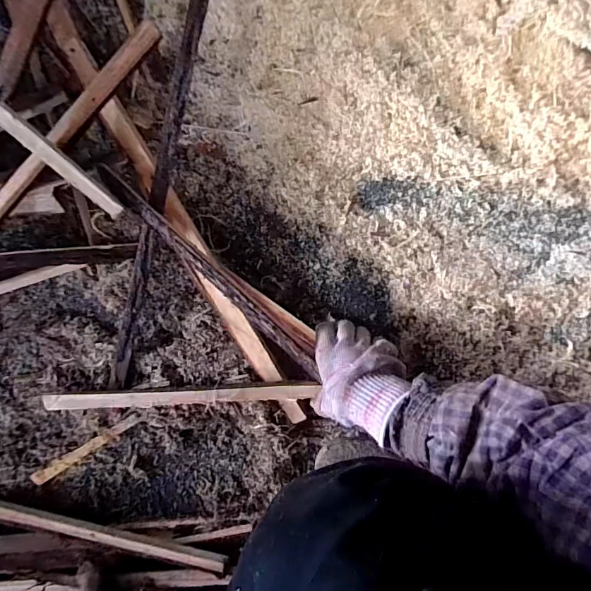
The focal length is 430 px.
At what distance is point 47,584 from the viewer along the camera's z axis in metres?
0.483

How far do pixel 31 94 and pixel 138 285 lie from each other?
0.255 m

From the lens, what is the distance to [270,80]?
20.79 inches

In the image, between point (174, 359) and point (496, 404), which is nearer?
point (496, 404)

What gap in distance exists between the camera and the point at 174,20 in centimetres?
52.2

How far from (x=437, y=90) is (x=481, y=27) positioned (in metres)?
0.084

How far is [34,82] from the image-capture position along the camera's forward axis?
52.3cm

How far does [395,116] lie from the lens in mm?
502

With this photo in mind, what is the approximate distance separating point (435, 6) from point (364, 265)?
300 mm

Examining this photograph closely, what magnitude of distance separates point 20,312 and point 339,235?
16.54 inches

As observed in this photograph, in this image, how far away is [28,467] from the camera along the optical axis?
53.8 cm

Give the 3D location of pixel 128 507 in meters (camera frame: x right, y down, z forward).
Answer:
(-0.209, 0.266, 0.535)

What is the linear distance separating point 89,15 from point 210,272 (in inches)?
13.29

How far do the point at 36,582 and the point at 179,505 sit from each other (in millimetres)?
174

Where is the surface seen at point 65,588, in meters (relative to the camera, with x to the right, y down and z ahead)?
(-0.265, 0.338, 0.488)

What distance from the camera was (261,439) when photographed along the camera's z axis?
0.513 meters

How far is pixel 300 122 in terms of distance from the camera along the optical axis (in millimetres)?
519

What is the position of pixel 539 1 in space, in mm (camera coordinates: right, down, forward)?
(270, -324, 492)

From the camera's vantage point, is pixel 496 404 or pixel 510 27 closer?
pixel 496 404

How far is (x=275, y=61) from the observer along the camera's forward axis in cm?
51.9
